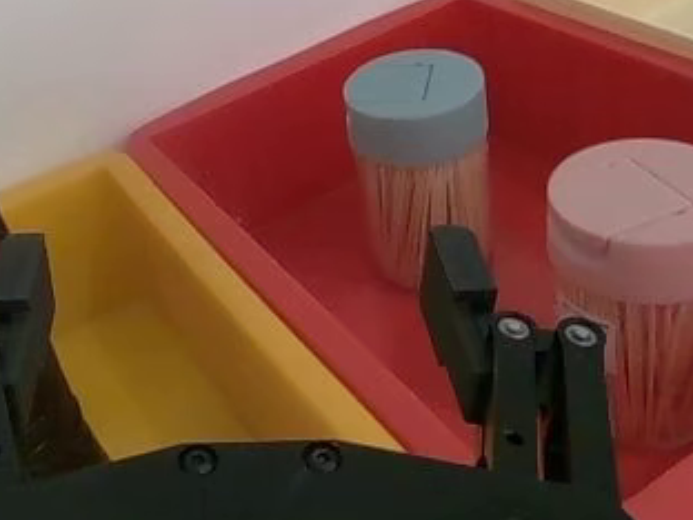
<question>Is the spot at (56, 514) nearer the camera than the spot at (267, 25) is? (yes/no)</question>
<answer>yes</answer>
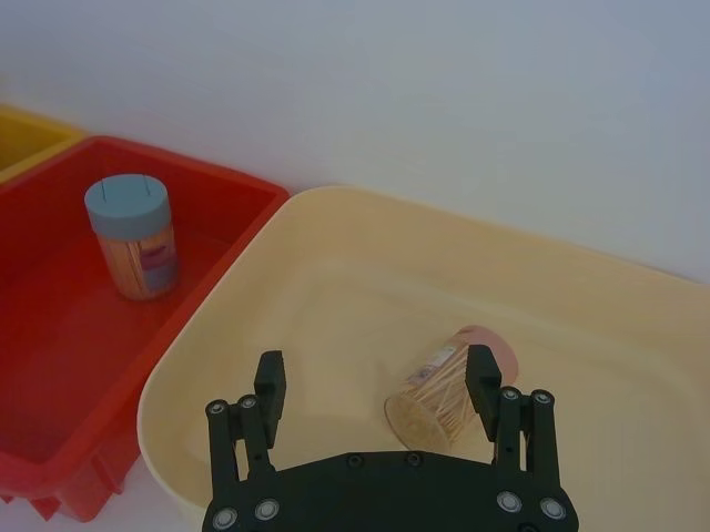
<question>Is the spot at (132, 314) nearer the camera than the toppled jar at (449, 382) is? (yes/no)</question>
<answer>no</answer>
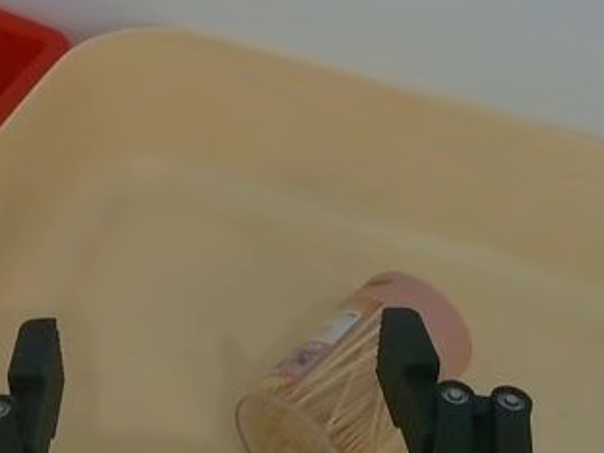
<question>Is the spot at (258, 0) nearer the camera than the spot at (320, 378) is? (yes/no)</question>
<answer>no</answer>
